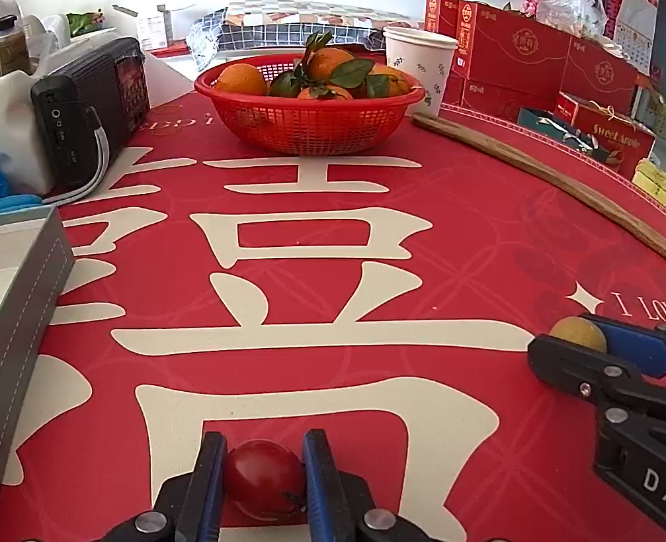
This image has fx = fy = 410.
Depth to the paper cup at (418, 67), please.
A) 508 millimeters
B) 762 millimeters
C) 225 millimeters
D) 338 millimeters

D) 338 millimeters

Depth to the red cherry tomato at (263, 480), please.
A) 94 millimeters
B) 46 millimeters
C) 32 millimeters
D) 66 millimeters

A) 94 millimeters

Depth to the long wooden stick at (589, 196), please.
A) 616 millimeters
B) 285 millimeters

B) 285 millimeters

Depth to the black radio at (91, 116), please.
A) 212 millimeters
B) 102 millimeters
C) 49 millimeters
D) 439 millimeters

A) 212 millimeters

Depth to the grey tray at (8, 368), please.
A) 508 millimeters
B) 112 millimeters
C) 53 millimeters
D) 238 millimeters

B) 112 millimeters

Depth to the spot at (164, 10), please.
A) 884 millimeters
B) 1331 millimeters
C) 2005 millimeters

B) 1331 millimeters

